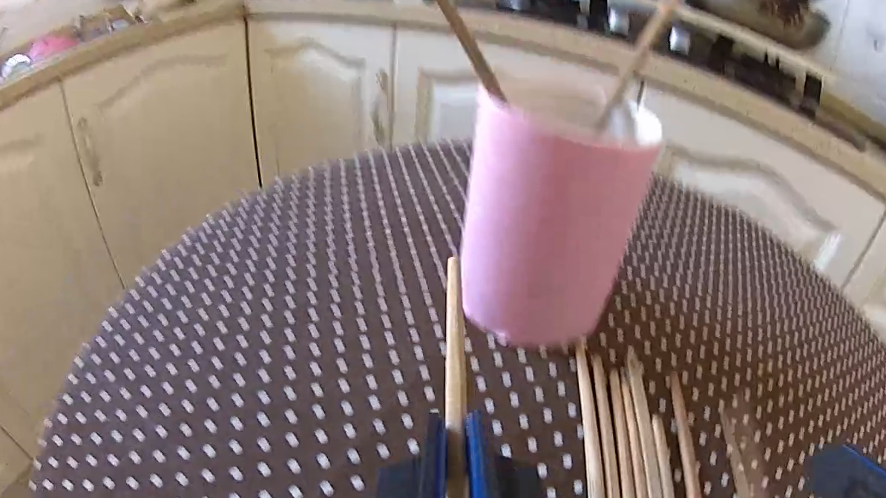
### Is the breadth of the pink cup smaller than 1.2 inches?
A) Yes
B) No
B)

### How much distance separates the camera from the pink cup?
A) 7 inches
B) 4 inches
A)

